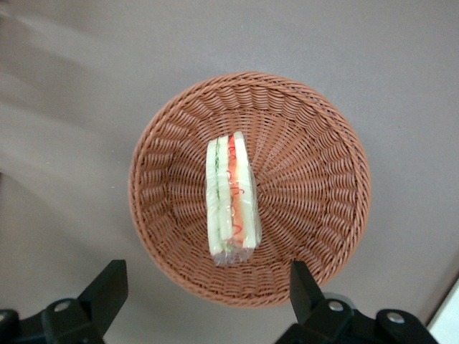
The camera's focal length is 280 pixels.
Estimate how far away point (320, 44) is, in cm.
35.3
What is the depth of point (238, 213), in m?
0.28
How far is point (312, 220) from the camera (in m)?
0.38
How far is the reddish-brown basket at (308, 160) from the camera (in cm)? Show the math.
Actual size ≈ 29.1 cm
Edge pixels: (140, 238), (357, 138)
Size in pixels = √((357 − 140)² + (238 − 138)²) = 239 px
Depth = focal length × actual size ÷ size in pixels = 280 × 29.1 ÷ 239 = 34.1 cm
